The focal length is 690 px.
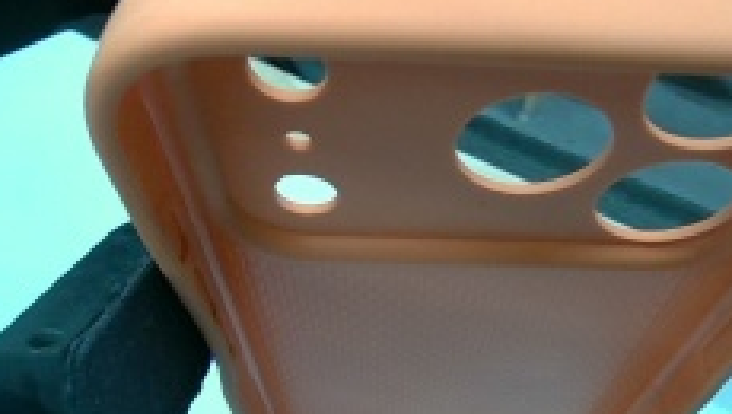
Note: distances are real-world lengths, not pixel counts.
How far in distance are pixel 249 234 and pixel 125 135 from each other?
0.02 metres

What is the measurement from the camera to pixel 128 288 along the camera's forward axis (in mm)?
75

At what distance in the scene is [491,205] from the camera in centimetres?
7.4

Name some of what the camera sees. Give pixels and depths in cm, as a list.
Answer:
- orange phone case (501, 297): 8.7 cm

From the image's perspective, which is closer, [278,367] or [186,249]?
[186,249]

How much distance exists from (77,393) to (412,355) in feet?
0.16

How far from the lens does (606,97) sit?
6.0cm

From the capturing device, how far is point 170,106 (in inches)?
2.49

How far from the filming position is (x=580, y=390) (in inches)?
4.46

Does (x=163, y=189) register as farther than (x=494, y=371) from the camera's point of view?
No

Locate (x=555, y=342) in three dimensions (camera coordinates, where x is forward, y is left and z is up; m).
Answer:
(0.095, -0.027, -0.019)

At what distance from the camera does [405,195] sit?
0.07m

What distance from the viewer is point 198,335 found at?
0.09m

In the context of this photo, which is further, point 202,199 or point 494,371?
point 494,371

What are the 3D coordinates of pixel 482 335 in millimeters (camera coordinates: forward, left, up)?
(95, -16, -18)

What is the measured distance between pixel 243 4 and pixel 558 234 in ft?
0.15

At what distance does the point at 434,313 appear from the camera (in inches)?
3.56
